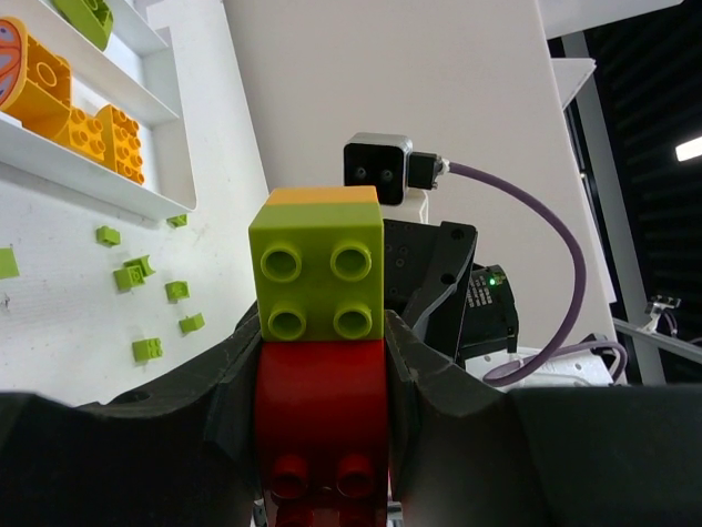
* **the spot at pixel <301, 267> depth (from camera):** 106 mm
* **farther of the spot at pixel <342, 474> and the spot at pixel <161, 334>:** The spot at pixel <161, 334>
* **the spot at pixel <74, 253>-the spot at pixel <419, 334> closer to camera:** The spot at pixel <419, 334>
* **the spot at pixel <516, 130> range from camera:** 750 mm
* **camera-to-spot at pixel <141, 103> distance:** 387 mm
